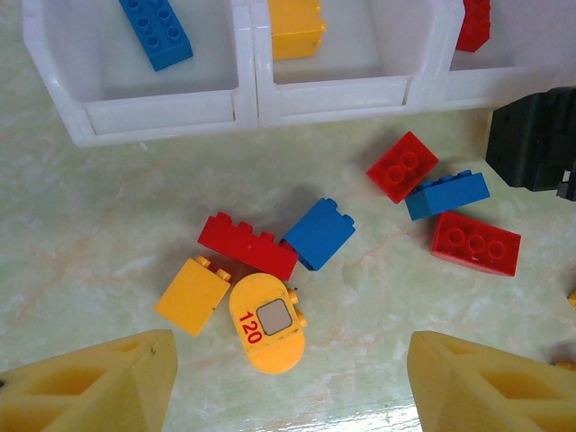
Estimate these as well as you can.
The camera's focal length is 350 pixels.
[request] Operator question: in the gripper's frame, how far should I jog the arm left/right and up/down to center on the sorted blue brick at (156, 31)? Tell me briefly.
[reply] It's 100 mm left and 65 mm up.
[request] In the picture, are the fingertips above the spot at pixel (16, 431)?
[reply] Yes.
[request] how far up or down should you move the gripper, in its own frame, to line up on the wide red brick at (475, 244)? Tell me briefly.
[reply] Go 72 mm down.
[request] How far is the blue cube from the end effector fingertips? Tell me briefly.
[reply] The blue cube is 142 mm away.
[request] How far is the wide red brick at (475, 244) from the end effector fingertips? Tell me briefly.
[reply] The wide red brick at (475, 244) is 213 mm away.
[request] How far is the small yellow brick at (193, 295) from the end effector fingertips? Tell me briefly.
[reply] The small yellow brick at (193, 295) is 140 mm away.
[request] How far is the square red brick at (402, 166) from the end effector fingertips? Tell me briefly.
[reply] The square red brick at (402, 166) is 197 mm away.
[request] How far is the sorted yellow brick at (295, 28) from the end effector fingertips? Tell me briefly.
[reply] The sorted yellow brick at (295, 28) is 226 mm away.
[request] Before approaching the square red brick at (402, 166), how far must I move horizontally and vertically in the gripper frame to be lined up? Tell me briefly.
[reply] You'd move 80 mm right and 23 mm down.
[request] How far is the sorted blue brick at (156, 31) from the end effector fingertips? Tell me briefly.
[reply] The sorted blue brick at (156, 31) is 245 mm away.
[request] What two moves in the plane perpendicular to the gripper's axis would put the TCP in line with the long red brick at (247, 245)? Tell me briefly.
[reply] Move 29 mm left and 56 mm down.
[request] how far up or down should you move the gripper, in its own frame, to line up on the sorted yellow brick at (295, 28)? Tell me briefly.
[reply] Go 67 mm up.
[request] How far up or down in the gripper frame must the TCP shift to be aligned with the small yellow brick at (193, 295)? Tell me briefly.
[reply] Move the gripper 78 mm down.
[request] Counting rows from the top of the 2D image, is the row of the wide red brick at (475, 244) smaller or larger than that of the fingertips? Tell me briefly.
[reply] The row number is smaller for the wide red brick at (475, 244).
